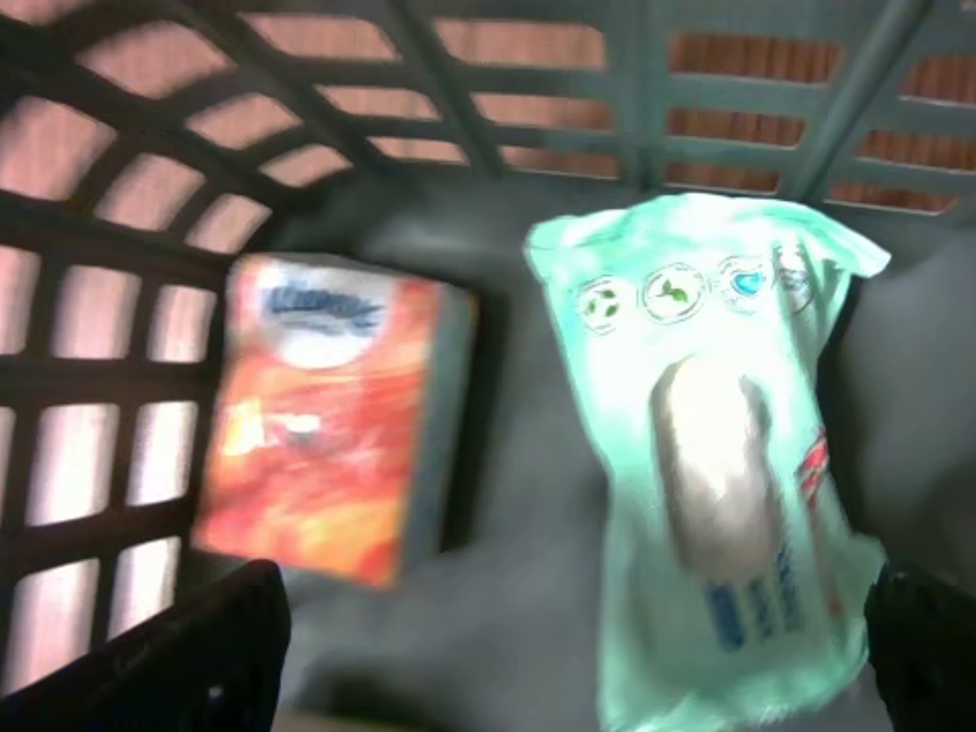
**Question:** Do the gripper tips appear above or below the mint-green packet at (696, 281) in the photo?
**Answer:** below

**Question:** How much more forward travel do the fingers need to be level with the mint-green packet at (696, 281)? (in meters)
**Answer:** about 0.063 m

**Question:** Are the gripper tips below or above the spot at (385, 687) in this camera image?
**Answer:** above

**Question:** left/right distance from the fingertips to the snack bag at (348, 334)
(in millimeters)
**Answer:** left by 51 mm

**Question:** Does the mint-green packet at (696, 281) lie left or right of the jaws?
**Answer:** right

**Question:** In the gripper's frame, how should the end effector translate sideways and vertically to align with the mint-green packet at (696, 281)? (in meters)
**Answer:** right by 0.027 m, up by 0.027 m

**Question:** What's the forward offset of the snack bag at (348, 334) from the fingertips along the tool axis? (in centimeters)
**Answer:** about 6.9 cm

